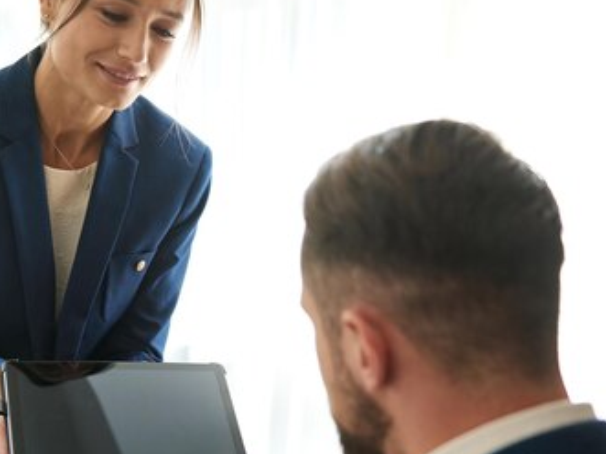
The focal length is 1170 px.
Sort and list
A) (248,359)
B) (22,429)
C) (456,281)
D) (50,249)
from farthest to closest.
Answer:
(248,359) → (50,249) → (22,429) → (456,281)

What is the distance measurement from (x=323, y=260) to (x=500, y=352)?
0.55 ft

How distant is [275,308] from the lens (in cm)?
234

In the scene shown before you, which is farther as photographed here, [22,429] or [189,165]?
[189,165]

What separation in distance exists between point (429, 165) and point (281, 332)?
1439 mm

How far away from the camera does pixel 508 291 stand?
92cm

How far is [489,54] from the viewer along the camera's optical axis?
205cm

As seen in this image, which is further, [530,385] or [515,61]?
[515,61]

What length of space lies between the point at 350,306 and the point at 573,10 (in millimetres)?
1171

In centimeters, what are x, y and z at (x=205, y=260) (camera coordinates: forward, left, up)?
(243, 20, -7)

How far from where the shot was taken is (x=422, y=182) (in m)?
0.92

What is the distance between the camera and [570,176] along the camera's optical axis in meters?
1.98

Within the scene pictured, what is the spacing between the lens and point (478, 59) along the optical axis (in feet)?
6.78

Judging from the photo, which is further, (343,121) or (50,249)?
(343,121)

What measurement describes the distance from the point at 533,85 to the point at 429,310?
45.9 inches

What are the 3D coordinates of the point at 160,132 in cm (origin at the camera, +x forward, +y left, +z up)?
(181, 22, 15)

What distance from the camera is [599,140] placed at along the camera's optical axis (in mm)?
1955

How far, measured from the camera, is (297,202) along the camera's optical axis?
230 cm

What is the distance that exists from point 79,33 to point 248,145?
2.45 ft

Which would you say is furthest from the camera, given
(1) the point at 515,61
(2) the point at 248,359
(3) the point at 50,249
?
(2) the point at 248,359

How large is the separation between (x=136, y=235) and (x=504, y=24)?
76cm

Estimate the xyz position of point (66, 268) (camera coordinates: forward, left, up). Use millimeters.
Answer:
(1746, 353, -62)

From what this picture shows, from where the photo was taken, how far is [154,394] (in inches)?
58.0
